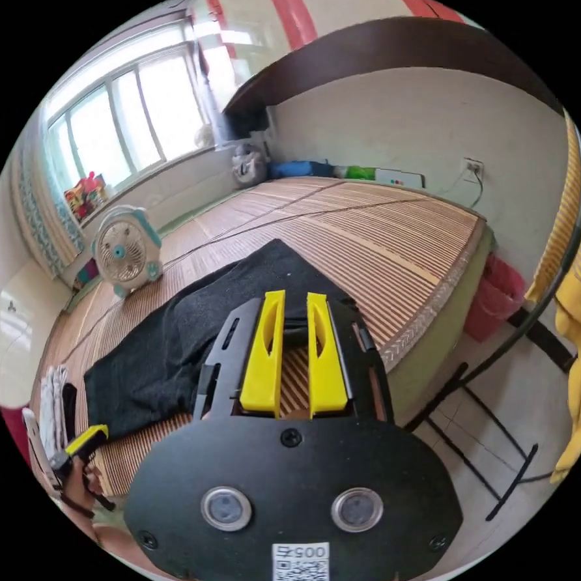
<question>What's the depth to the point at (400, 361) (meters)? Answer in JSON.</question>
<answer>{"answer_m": 0.220}</answer>
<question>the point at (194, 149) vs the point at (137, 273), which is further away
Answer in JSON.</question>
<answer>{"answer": "point at (194, 149)"}</answer>
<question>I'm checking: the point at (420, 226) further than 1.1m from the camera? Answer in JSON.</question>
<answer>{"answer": false}</answer>
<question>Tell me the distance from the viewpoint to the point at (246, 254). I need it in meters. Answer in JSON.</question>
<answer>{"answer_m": 0.506}</answer>
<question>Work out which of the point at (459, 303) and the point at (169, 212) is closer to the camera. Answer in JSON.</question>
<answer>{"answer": "point at (459, 303)"}</answer>
